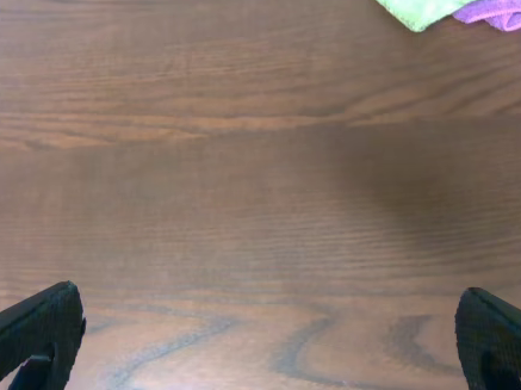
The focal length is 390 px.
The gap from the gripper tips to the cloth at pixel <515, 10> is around 44.1 cm.
